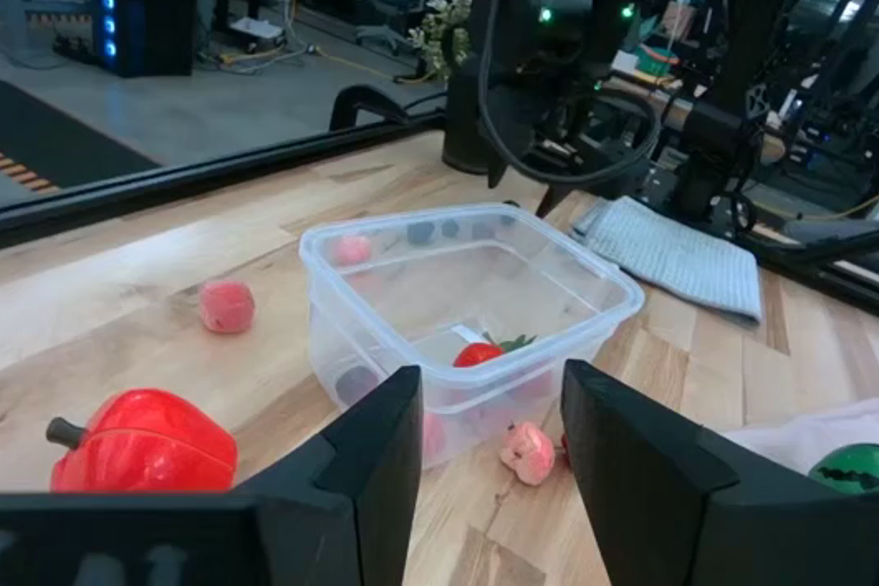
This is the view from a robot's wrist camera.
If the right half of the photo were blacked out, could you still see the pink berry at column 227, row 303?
yes

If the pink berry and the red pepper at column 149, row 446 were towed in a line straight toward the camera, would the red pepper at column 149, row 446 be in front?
yes

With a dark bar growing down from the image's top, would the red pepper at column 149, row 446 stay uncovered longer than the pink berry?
yes

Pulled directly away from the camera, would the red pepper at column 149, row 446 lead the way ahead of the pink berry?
no

